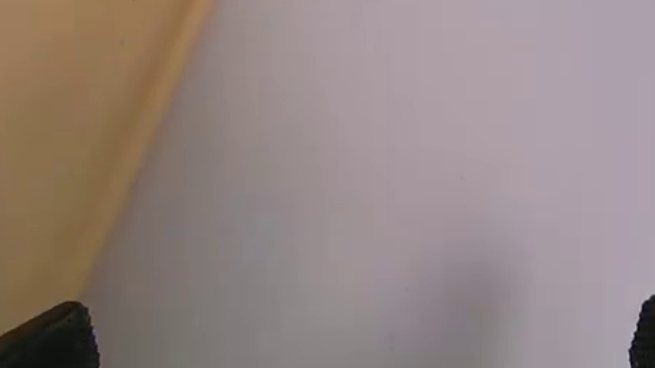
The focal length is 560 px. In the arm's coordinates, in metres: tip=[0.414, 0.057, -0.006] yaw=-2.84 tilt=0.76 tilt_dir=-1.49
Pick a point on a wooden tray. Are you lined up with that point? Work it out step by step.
Wooden tray: at (22, 65)
Spot straight below the gripper: (341, 322)
Gap right in the picture ~ -0.067 m
Gap up in the picture ~ 0.051 m
Picture right, in the arm's axes = (cos(yaw), sin(yaw)) = (cos(-2.84), sin(-2.84)) = (-0.955, -0.297)
Picture up, in the arm's axes = (-sin(yaw), cos(yaw)) = (0.297, -0.955)
Move = gap right * picture right + gap up * picture up = -0.067 * (-0.955, -0.297) + 0.051 * (0.297, -0.955) = (0.079, -0.029) m
New position = tip + move = (0.414, 0.057) + (0.079, -0.029) = (0.493, 0.028) m
Distance to move = sqrt(0.079**2 + (-0.029)**2) = 0.084 m
Lined up (within 0.02 m)? 0.084 >= 0.02, so no
